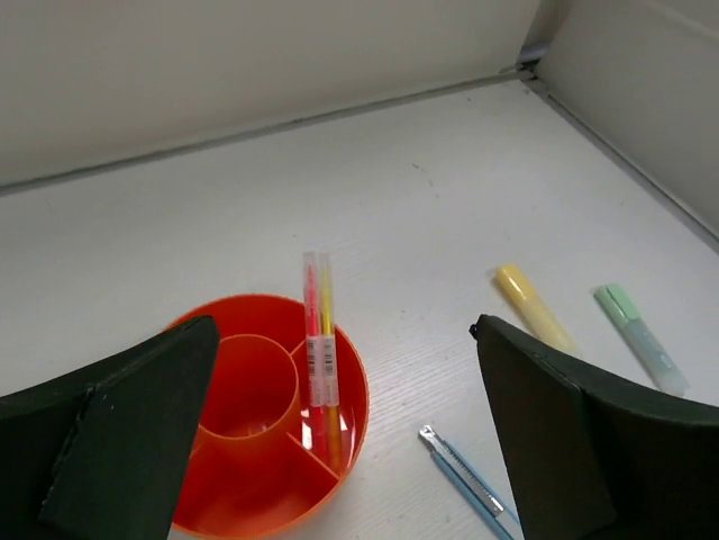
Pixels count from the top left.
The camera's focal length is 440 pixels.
Prompt: To put the grey-blue pen at (478, 494) where the yellow pen at (330, 345) is, should it go right or left in the photo? Return JSON.
Response: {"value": "left"}

Prompt: Is the robot hand farther right than the pale green pen at (612, 298)? Return JSON.
Response: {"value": false}

Prompt: Moving the yellow pen at (330, 345) toward the yellow marker at (512, 281): is that a move to the left or to the right in this view? Return JSON.
Response: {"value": "right"}

